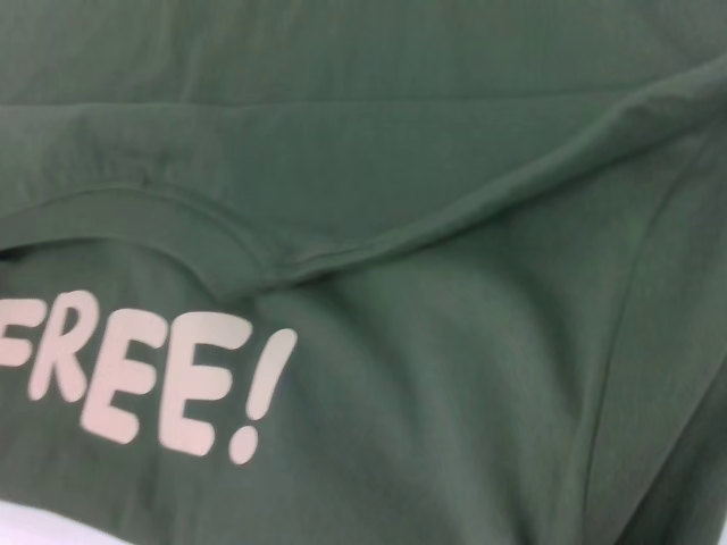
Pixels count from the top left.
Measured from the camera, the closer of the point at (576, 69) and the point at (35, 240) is the point at (576, 69).
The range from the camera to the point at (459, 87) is twenty-seven centimetres.
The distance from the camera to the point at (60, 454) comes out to thirty centimetres.
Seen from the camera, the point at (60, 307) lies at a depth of thirty-three centimetres.
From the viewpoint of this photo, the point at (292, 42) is thirty-one centimetres away.
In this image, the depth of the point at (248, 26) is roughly thirty-three centimetres.
